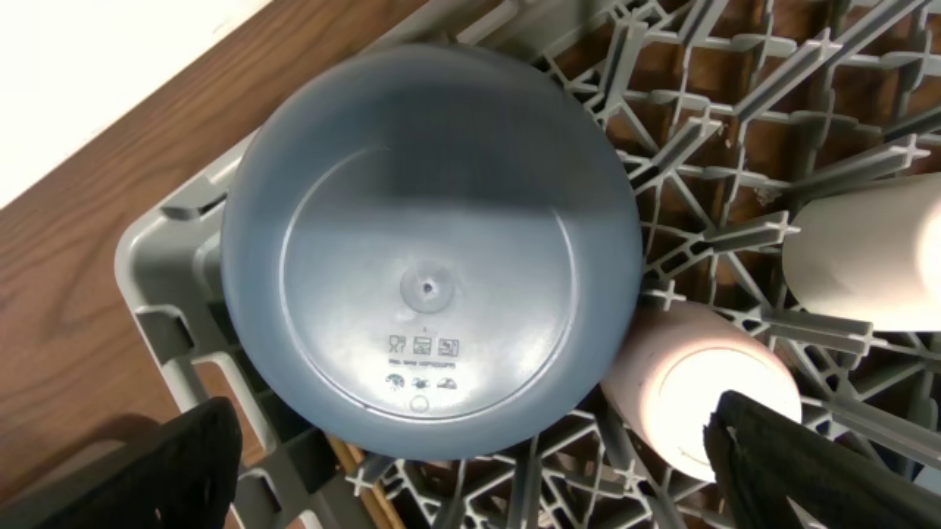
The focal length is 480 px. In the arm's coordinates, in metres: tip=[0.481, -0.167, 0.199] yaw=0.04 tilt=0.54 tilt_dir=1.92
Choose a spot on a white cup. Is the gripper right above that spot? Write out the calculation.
White cup: at (687, 359)
Spot straight below the gripper: (511, 367)
Offset right in the image ≈ 0.066 m
Offset up in the image ≈ 0.006 m
Image right, in the arm's axes = (cos(yaw), sin(yaw)) = (cos(0.04), sin(0.04)) = (0.999, 0.040)
Image up, in the arm's axes = (-sin(yaw), cos(yaw)) = (-0.040, 0.999)
Move = offset right × image right + offset up × image up = 0.066 × (0.999, 0.040) + 0.006 × (-0.040, 0.999) = (0.066, 0.009) m
New position = tip + move = (0.481, -0.167) + (0.066, 0.009) = (0.547, -0.158) m
Distance to move = √(0.066² + 0.009²) = 0.067 m
Lined up (within 0.02 m)? 0.067 ≥ 0.02, so no
